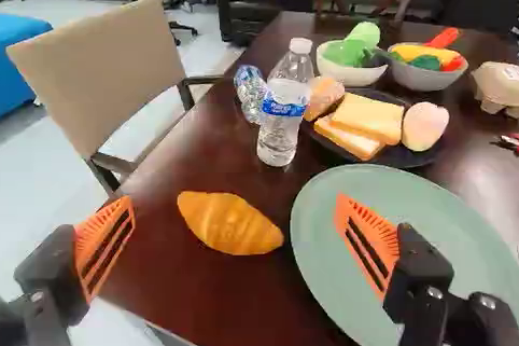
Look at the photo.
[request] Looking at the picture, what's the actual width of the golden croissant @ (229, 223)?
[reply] 2.7 inches
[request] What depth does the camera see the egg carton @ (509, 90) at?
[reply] 19.7 inches
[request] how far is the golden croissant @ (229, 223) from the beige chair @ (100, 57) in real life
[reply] 24.1 inches
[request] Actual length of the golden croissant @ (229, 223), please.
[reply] 5.2 inches
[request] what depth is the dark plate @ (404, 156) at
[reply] 17.1 inches
